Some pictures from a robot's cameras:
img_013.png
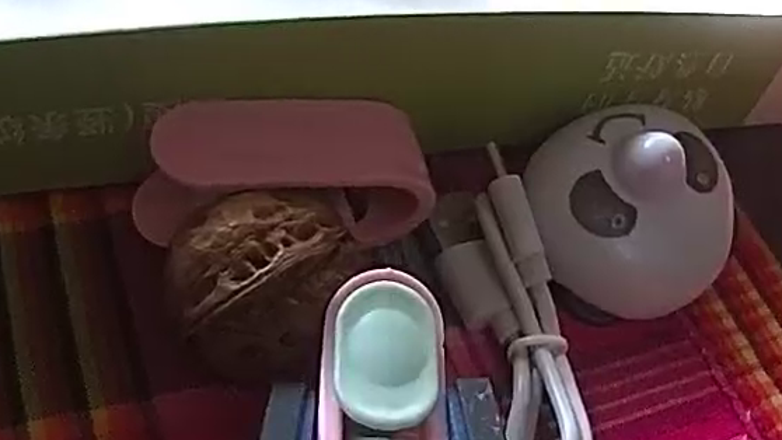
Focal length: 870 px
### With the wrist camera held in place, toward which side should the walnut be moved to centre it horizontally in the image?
Right

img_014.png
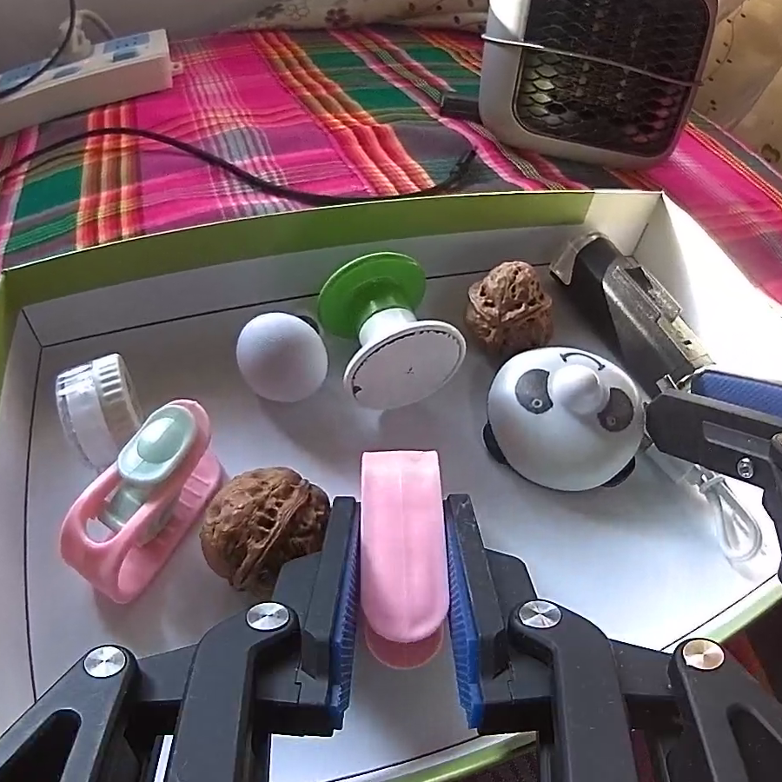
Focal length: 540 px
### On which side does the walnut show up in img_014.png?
Left

